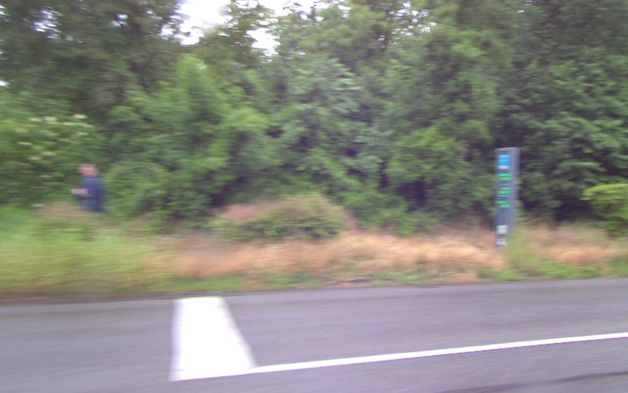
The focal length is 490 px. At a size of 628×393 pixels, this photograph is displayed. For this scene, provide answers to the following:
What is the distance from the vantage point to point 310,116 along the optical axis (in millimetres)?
14508

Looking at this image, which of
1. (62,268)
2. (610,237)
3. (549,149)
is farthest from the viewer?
(549,149)

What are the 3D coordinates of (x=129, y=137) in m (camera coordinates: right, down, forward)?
(-5.70, -1.77, 15.74)

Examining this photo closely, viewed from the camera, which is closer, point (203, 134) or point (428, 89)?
point (203, 134)

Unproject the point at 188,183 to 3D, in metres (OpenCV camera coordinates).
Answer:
(-3.50, -0.37, 14.16)

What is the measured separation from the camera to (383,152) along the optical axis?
1545cm

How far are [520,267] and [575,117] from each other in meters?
9.37

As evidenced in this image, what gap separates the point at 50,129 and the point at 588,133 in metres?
16.4

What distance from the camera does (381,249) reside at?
8.62m

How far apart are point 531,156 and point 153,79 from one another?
1496 centimetres

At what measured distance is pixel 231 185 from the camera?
45.5 feet

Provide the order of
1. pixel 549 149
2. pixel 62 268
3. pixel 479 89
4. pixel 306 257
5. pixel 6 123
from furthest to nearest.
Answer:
pixel 549 149 > pixel 479 89 > pixel 6 123 > pixel 306 257 > pixel 62 268

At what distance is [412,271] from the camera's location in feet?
26.6

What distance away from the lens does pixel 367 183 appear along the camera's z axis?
1495cm

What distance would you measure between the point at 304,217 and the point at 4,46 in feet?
42.7

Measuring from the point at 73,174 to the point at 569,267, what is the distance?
13203 millimetres

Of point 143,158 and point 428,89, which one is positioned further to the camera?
point 143,158

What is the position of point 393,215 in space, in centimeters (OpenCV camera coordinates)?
(240, 56, 1457)

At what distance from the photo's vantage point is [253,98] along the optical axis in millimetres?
15471

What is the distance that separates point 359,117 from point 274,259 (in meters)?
10.8

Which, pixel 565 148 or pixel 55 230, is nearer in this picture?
pixel 55 230

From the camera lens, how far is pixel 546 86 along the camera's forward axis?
17415mm

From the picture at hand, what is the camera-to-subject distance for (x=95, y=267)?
6.79 meters
